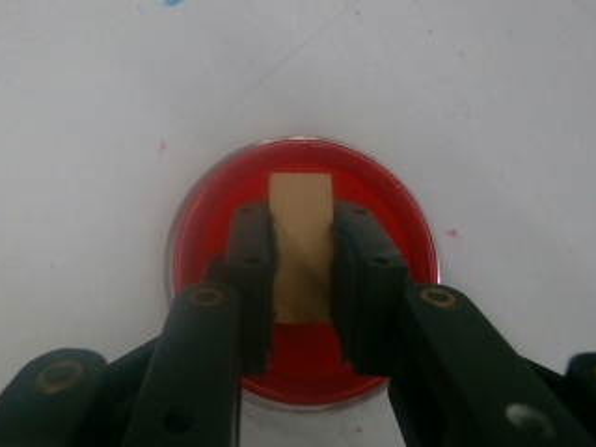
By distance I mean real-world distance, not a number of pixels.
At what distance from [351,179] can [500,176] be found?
5.9 centimetres

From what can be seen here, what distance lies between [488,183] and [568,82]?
0.056 meters

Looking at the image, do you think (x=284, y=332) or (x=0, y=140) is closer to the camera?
(x=284, y=332)

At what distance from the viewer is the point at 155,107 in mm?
135

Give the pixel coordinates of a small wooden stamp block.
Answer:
[300, 211]

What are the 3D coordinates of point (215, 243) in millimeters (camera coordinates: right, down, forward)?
(-24, 6, 115)

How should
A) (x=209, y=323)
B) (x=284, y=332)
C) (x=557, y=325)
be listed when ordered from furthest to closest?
(x=557, y=325)
(x=284, y=332)
(x=209, y=323)

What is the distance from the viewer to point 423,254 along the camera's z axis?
0.121 m

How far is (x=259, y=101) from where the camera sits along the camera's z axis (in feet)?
0.462

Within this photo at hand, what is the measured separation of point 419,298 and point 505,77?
12.3cm

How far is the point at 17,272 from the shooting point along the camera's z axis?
0.116 metres

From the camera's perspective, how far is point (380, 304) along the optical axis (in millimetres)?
77

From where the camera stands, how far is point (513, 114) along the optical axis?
15.5 cm

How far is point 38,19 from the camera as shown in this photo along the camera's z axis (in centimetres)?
13.5

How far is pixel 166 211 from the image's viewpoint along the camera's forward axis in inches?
5.02

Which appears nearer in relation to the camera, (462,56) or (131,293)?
(131,293)

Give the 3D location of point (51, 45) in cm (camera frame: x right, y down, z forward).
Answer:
(-8.6, -6.2, 13.4)
